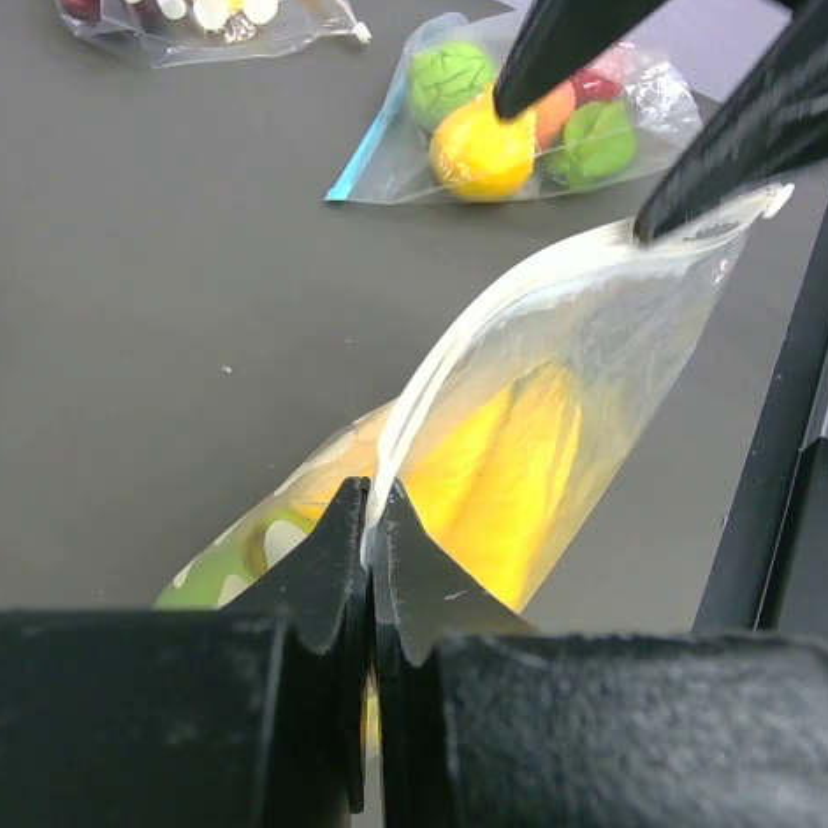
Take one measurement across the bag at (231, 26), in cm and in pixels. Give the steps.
Real span ≈ 24.2 cm
Endpoints: (67, 26), (364, 26)
Span in pixels = 364 − 67 = 297 px
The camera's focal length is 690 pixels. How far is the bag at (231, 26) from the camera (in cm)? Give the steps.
Depth = focal length × real span / span in pixels = 690 × 24.2 / 297 = 56.2 cm
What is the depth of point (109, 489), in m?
0.365
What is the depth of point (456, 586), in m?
0.088
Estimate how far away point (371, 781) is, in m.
0.102
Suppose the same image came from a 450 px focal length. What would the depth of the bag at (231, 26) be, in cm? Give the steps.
Depth = focal length × real span / span in pixels = 450 × 24.2 / 297 = 36.7 cm
